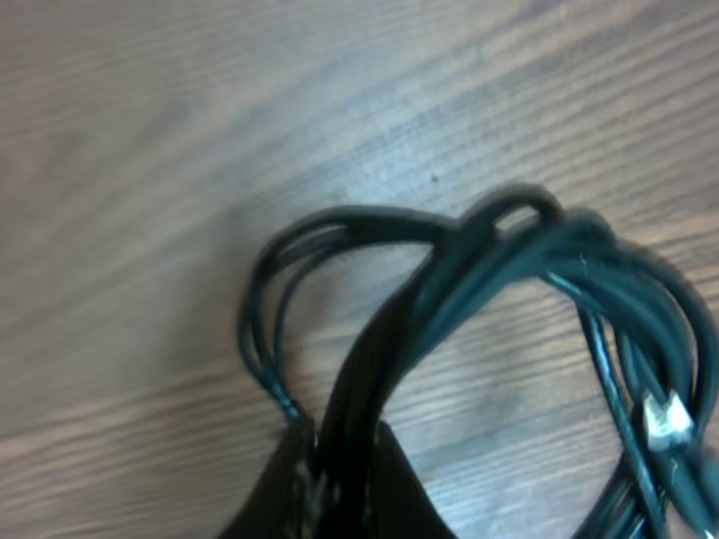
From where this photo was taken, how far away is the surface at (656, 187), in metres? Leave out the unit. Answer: 0.239
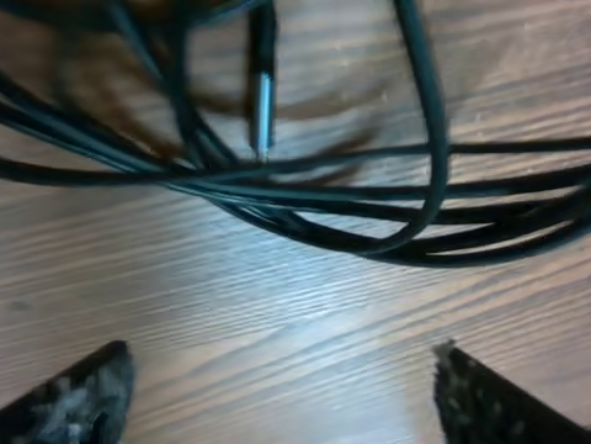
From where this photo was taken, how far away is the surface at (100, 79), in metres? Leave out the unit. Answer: 0.111
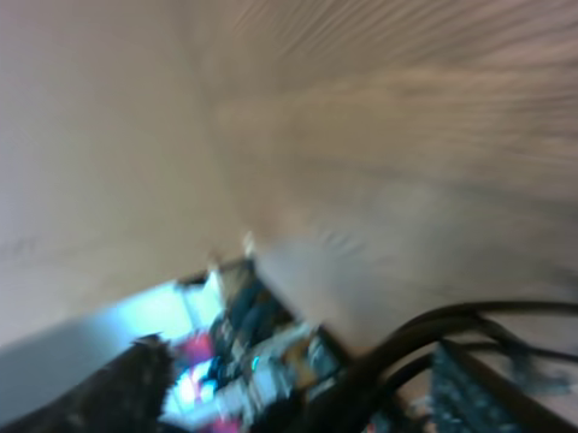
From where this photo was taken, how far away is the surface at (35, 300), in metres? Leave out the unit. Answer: 0.835
